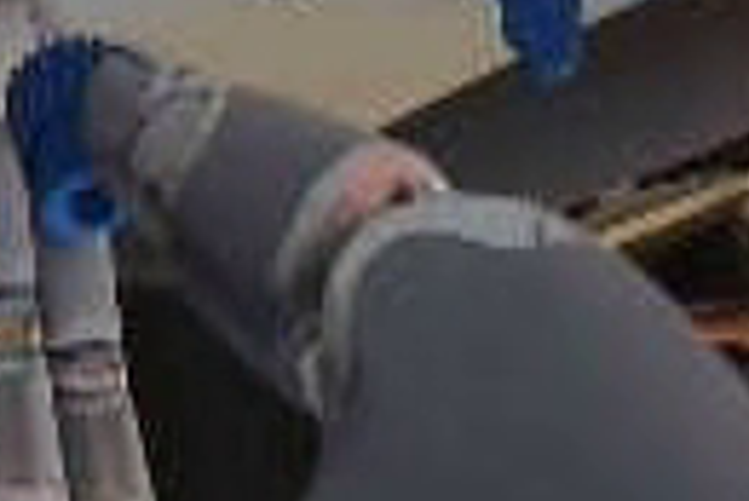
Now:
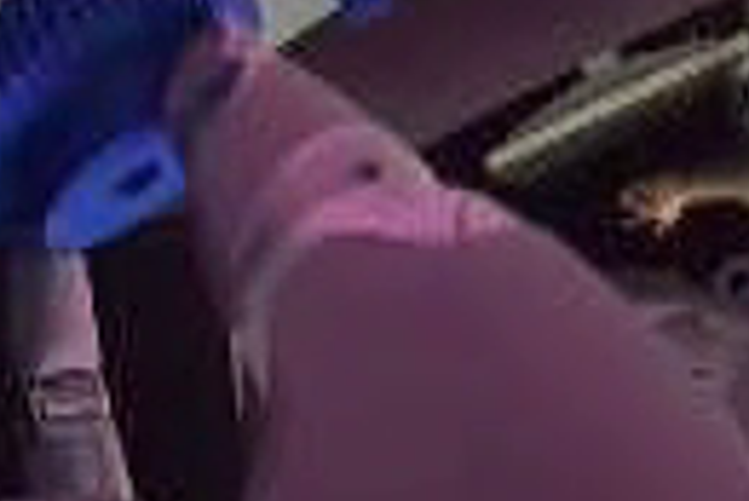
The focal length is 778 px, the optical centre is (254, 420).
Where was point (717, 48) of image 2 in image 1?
[727, 184]
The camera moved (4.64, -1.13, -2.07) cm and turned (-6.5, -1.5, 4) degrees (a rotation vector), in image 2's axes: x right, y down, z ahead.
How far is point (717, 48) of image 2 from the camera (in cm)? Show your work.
In image 1: (727, 184)
Lens distortion: too large to triangulate
Depth by eye ≈ 133.7 cm
